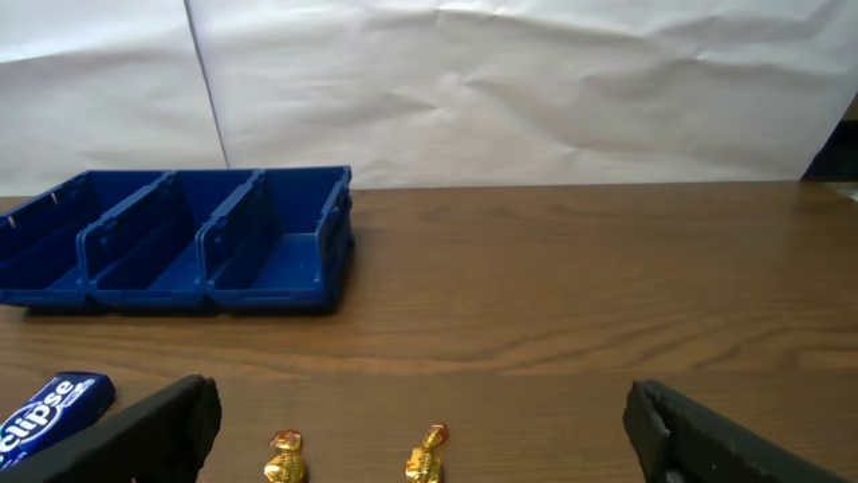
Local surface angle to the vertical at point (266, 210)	1°
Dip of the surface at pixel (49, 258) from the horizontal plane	87°
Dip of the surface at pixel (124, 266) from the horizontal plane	85°
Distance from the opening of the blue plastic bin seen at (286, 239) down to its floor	0.078 metres
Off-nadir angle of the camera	60°
